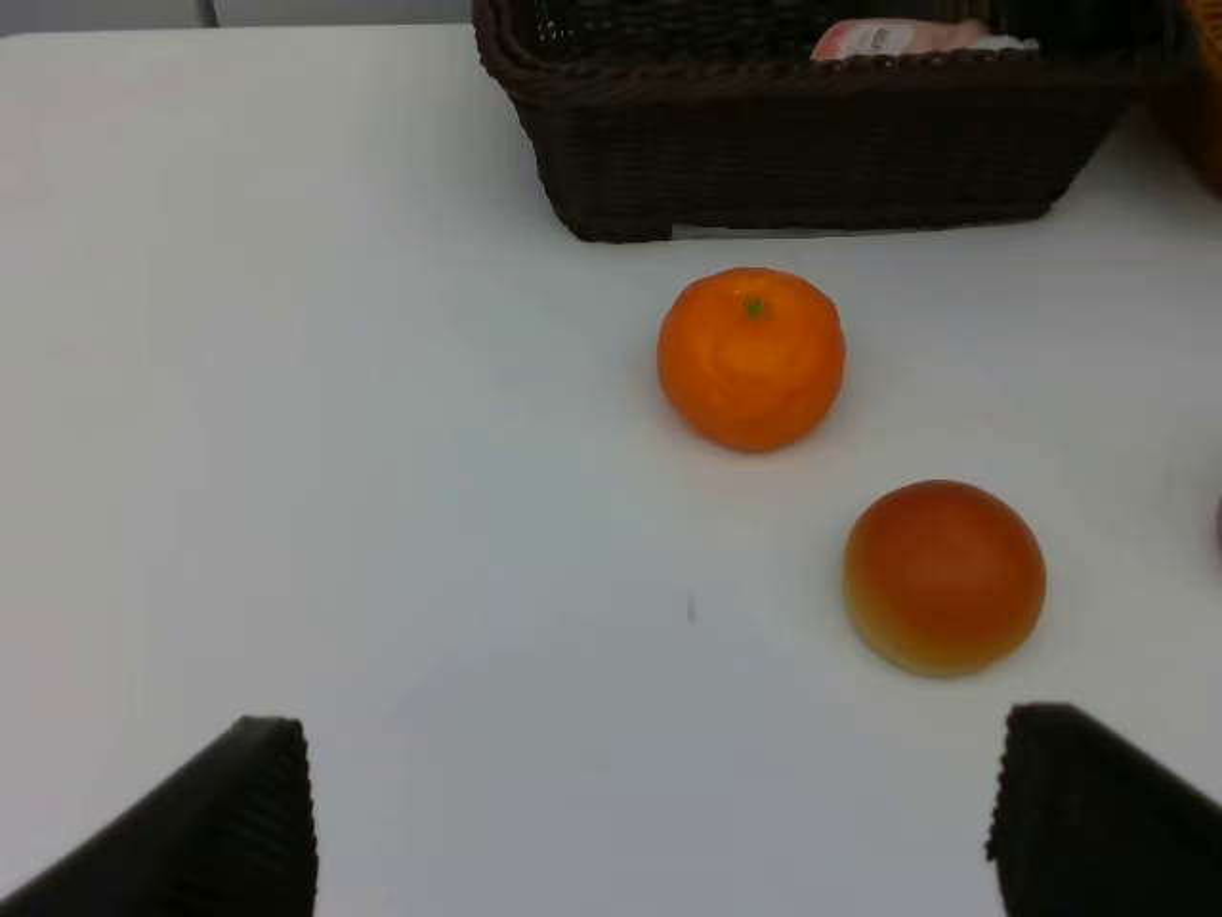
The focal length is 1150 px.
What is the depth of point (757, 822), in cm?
35.1
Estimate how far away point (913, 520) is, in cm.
37.0
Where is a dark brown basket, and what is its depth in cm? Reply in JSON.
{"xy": [673, 113], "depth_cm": 43.9}
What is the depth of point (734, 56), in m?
0.576
